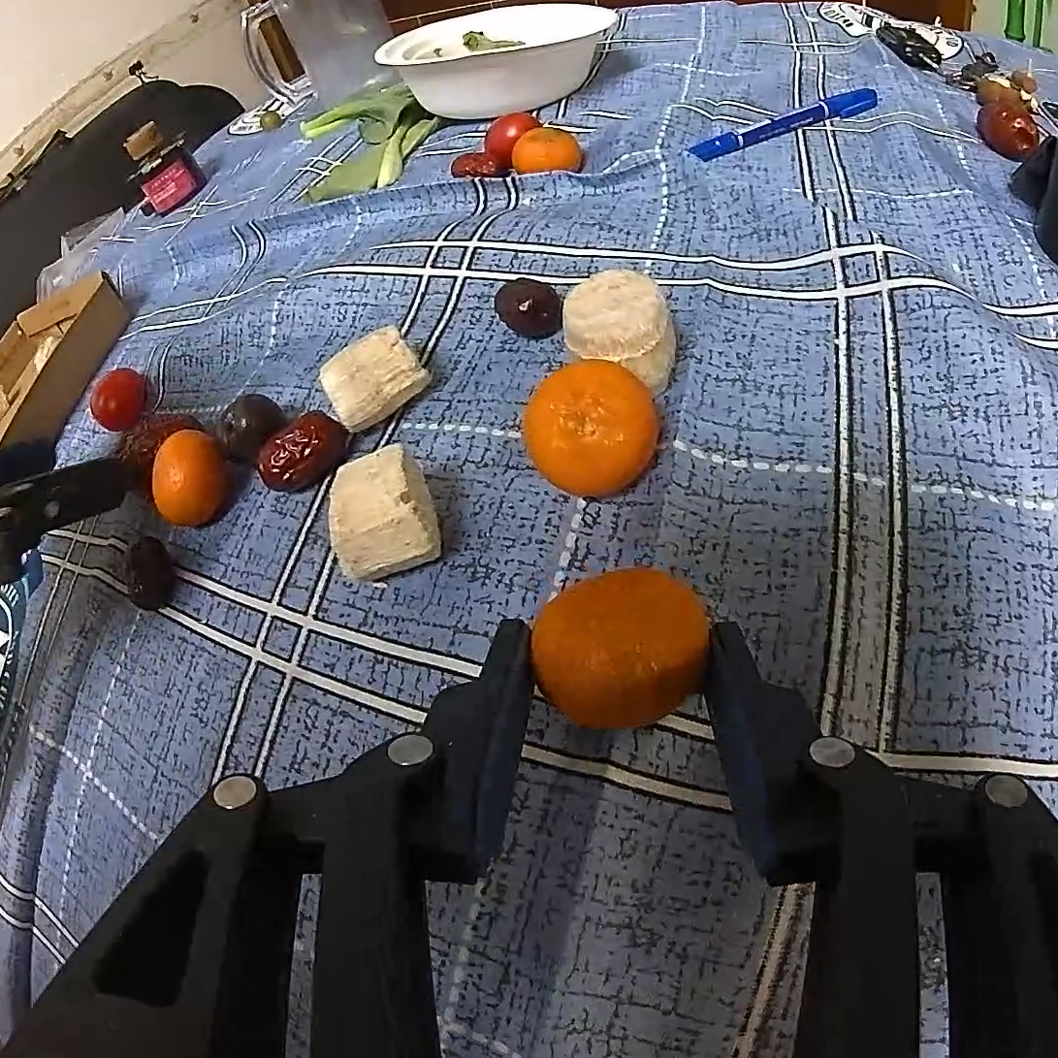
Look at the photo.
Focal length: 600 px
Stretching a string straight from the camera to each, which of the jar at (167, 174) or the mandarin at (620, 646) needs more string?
the jar
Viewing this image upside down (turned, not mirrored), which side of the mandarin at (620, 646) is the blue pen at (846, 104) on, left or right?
left
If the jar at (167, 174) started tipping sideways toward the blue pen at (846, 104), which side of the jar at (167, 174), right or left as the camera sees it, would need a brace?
right
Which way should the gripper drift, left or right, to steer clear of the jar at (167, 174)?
right
